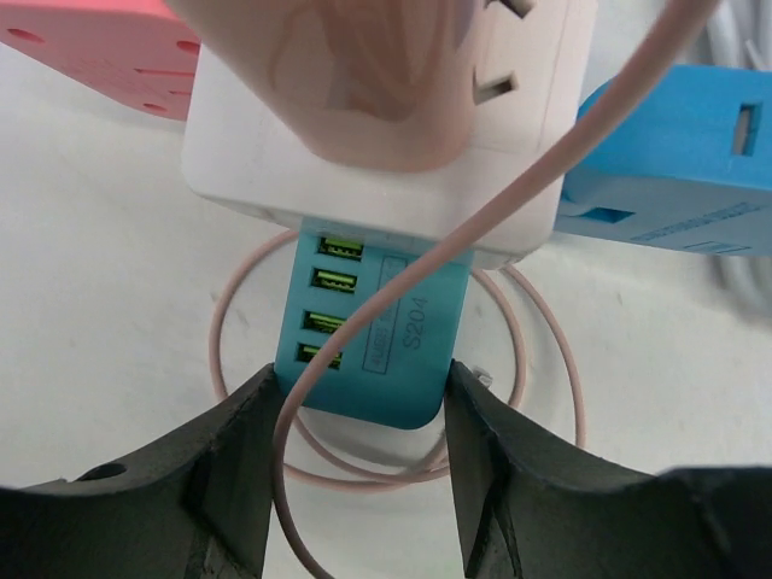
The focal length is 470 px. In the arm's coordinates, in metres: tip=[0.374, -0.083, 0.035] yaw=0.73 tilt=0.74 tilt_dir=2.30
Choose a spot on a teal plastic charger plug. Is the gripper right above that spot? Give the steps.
Teal plastic charger plug: pixel (398, 326)
Where the gripper would land: (368, 370)
Error right in the image: about 0.009 m
Error up in the image: about 0.017 m
Image right, in the arm's axes = (cos(yaw), sin(yaw)) = (cos(0.73), sin(0.73)) = (0.745, 0.667)
Image up, in the arm's axes = (-sin(yaw), cos(yaw)) = (-0.667, 0.745)
Move = error right * image right + error up * image up = 0.009 * (0.745, 0.667) + 0.017 * (-0.667, 0.745) = (-0.005, 0.019) m
Goal = tip + move = (0.374, -0.083) + (-0.005, 0.019) = (0.369, -0.064) m
Length of the move = sqrt((-0.005)^2 + 0.019^2) = 0.01965 m
Lined up (within 0.02 m)? 0.01965 < 0.02, so yes
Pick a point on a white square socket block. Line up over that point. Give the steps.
White square socket block: pixel (241, 157)
Where the gripper would land: (368, 370)
Error right in the image: about -0.024 m
Error up in the image: about 0.058 m
Image right, in the arm's axes = (cos(yaw), sin(yaw)) = (cos(0.73), sin(0.73)) = (0.745, 0.667)
Image up, in the arm's axes = (-sin(yaw), cos(yaw)) = (-0.667, 0.745)
Move = error right * image right + error up * image up = -0.024 * (0.745, 0.667) + 0.058 * (-0.667, 0.745) = (-0.057, 0.027) m
Goal = tip + move = (0.374, -0.083) + (-0.057, 0.027) = (0.317, -0.056) m
Length of the move = sqrt((-0.057)^2 + 0.027^2) = 0.063 m
Lined up before the move (within 0.02 m)? 0.063 >= 0.02, so no
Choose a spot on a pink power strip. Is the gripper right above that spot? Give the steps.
Pink power strip: pixel (85, 48)
Where the gripper would land: (368, 370)
Error right in the image: about -0.067 m
Error up in the image: about 0.086 m
Image right, in the arm's axes = (cos(yaw), sin(yaw)) = (cos(0.73), sin(0.73)) = (0.745, 0.667)
Image up, in the arm's axes = (-sin(yaw), cos(yaw)) = (-0.667, 0.745)
Move = error right * image right + error up * image up = -0.067 * (0.745, 0.667) + 0.086 * (-0.667, 0.745) = (-0.107, 0.019) m
Goal = tip + move = (0.374, -0.083) + (-0.107, 0.019) = (0.267, -0.064) m
Length of the move = sqrt((-0.107)^2 + 0.019^2) = 0.109 m
Lined up (within 0.02 m)? 0.109 >= 0.02, so no
